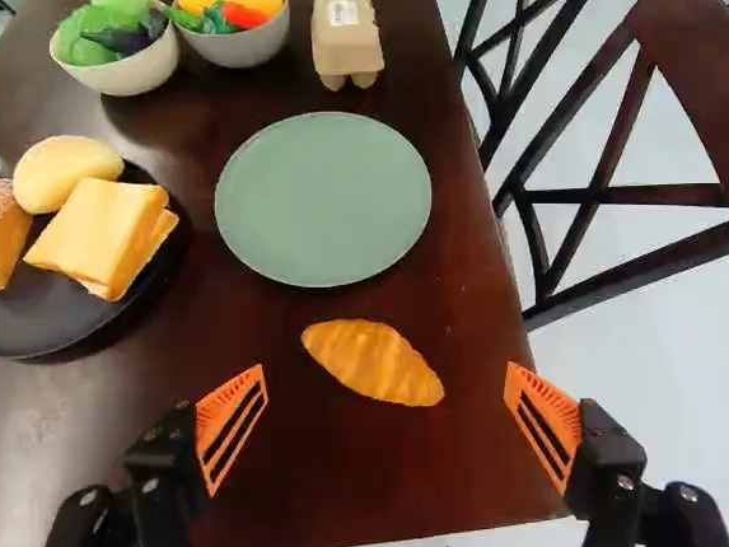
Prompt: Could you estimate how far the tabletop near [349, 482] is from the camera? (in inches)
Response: 10.0

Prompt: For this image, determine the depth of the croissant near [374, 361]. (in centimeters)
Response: 25.8

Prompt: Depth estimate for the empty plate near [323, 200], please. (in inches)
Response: 15.1

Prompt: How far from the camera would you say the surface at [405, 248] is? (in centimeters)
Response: 33.6

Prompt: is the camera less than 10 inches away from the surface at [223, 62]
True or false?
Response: False.

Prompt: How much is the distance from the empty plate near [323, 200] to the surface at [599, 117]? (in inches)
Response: 70.2

